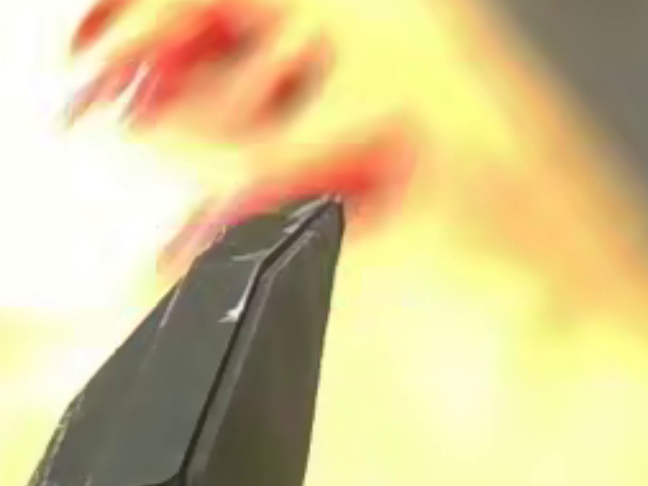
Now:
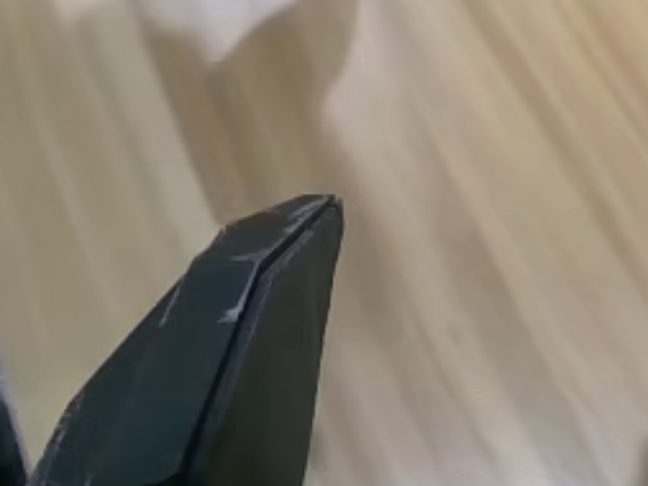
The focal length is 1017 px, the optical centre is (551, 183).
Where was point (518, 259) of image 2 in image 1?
hidden
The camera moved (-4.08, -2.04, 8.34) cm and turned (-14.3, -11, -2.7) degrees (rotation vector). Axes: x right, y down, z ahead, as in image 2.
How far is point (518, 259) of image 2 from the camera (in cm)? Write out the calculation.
Same point in image 1: hidden, so can't triangulate
Depth ≈ 24.5 cm
